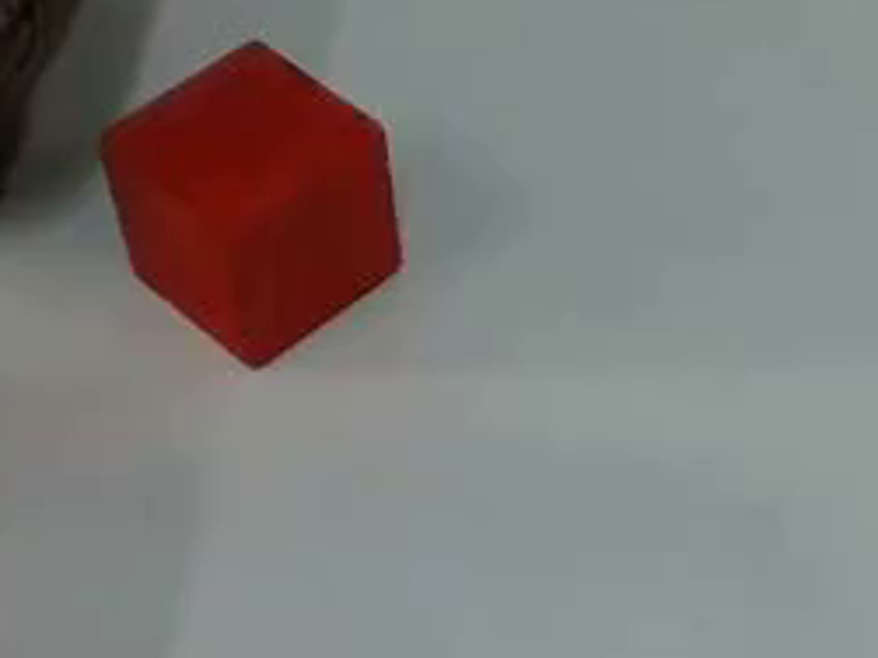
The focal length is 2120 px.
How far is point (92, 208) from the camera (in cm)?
56.1
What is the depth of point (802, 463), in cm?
49.7
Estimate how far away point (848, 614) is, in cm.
46.9
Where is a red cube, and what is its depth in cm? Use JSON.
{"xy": [250, 176], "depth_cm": 49.8}
